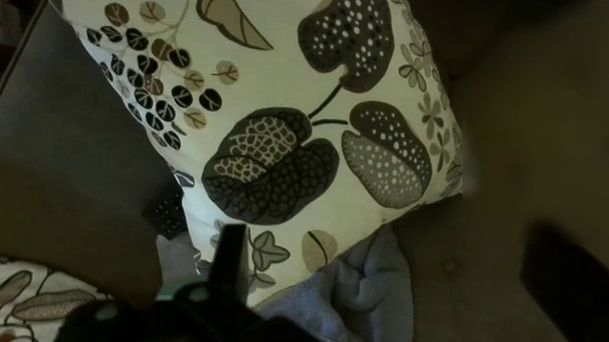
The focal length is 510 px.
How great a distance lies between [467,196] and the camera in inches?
29.88

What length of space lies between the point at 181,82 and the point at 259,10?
0.326 ft

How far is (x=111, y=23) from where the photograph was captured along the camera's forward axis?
46.2 cm

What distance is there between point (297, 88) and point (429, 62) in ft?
0.603

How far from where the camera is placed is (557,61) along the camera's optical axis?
2.398 feet

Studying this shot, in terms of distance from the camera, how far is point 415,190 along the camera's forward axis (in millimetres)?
566

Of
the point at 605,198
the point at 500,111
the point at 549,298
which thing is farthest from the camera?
the point at 500,111

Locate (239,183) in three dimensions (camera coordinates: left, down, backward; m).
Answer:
(0.062, 0.012, -0.491)

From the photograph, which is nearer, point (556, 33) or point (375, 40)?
point (375, 40)

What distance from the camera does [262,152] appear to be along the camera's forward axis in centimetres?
48.2

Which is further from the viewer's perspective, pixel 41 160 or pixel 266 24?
pixel 41 160

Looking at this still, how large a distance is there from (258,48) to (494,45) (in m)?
0.484

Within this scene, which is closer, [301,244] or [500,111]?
[301,244]

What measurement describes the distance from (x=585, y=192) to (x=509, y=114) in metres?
0.161

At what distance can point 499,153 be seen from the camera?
0.748m

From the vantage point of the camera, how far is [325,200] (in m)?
0.500

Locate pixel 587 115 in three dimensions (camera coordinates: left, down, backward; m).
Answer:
(-0.366, -0.071, -0.676)

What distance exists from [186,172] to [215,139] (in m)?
0.063

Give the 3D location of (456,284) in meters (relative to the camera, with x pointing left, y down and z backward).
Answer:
(-0.211, 0.159, -0.721)

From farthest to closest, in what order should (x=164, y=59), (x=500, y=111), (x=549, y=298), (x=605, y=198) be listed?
(x=500, y=111) → (x=605, y=198) → (x=164, y=59) → (x=549, y=298)

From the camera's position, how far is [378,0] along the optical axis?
1.792 feet

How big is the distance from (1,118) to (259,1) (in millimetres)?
396

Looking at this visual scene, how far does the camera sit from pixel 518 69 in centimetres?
76.9
